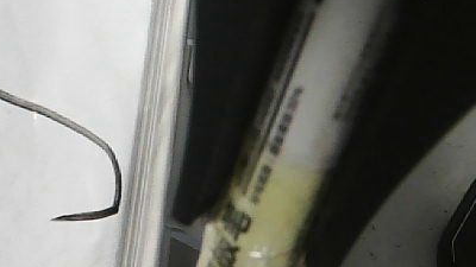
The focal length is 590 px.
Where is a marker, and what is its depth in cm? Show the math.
Pixel: (250, 254)
Edges: (242, 154), (323, 182)
Size in the image = √((323 − 242)² + (182 − 154)²) = 86 px
Real size ≈ 1.3 cm
Distance from the camera = focal length × real size ÷ size in the image = 590 × 1.3 ÷ 86 = 8.9 cm
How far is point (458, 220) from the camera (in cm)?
100.1
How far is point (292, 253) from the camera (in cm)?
9.7
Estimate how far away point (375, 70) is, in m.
0.081
